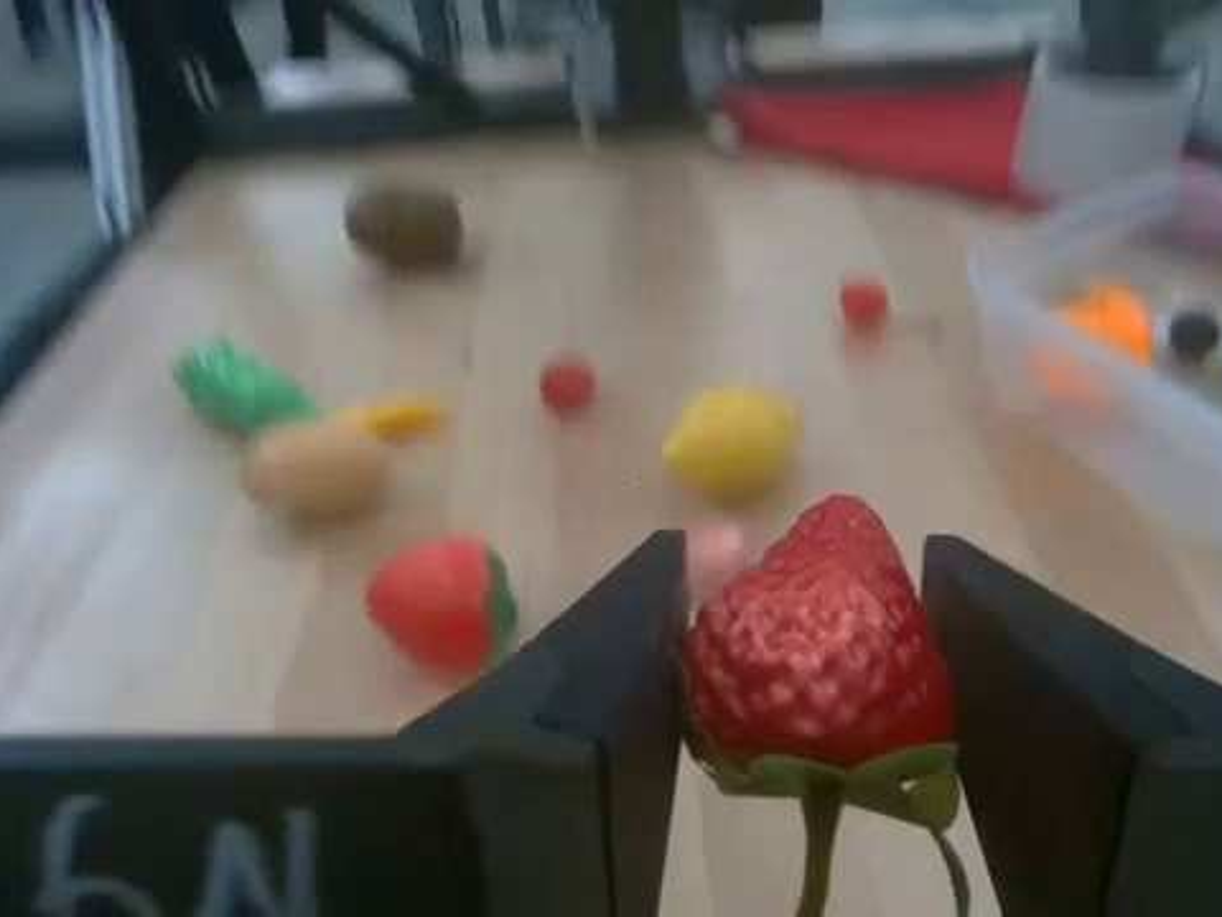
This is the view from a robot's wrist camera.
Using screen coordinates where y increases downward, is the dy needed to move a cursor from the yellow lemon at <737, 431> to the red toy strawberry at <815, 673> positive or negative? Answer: positive
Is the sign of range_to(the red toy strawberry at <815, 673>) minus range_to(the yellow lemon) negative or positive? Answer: negative
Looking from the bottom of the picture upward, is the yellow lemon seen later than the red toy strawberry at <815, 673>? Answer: yes
